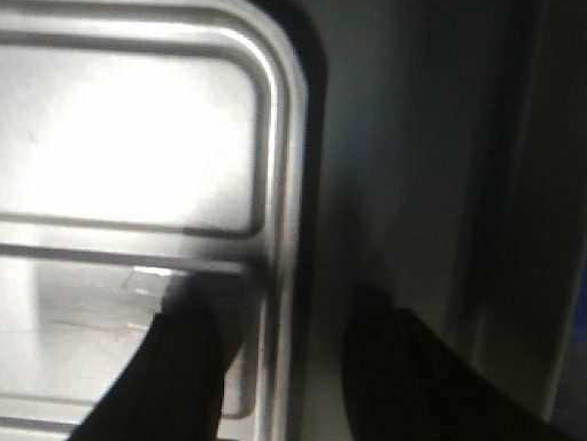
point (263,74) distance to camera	109mm.
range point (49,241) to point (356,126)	70mm.
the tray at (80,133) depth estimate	114mm.
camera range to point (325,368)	133mm.
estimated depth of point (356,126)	115mm.
